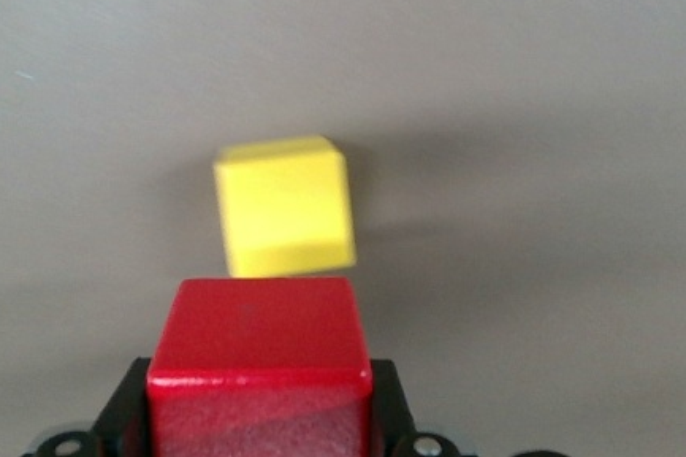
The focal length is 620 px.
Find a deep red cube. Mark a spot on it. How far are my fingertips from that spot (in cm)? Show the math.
Where the fingertips would meet: at (262, 391), depth ≈ 16.4 cm
Deep red cube: at (259, 373), depth ≈ 13.6 cm
Ahead = object depth - fingertip depth = 13.6 - 16.4 = -2.8 cm
Right of the fingertips ≈ 0.1 cm
Down from the fingertips ≈ -1.5 cm
Straight-line distance = √(ahead² + right² + down²) = √((-2.8)² + 0.1² + (-1.5)²) = 3.2 cm
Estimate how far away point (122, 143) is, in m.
0.290
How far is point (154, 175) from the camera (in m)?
0.294
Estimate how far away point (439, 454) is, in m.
0.112
